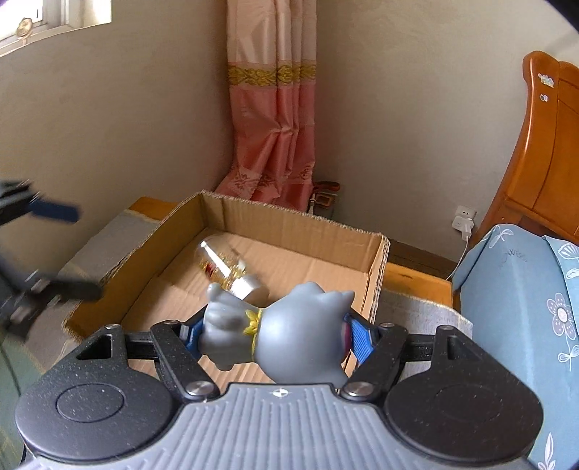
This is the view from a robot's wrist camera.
Question: nearer the camera? the surface at (495, 206) or the surface at (383, 361)
A: the surface at (495, 206)
B: the surface at (383, 361)
Answer: B

Question: What depth would a depth sensor at the camera report for the surface at (398, 122)?
A: 8.3 inches
B: 31.5 inches
C: 20.2 inches
D: 13.0 inches
Answer: B

Question: Which of these two is further from the camera: the surface at (181, 176), the surface at (92, 140)?
A: the surface at (181, 176)
B: the surface at (92, 140)
Answer: A

Question: From the camera's point of view, is the surface at (466, 105) or the surface at (197, 211) farther away?
A: the surface at (197, 211)
B: the surface at (466, 105)
Answer: B

Question: How long would a straight line from the surface at (495, 206) to the surface at (181, 176) be?
A: 17.6 inches
B: 38.6 inches
Answer: B

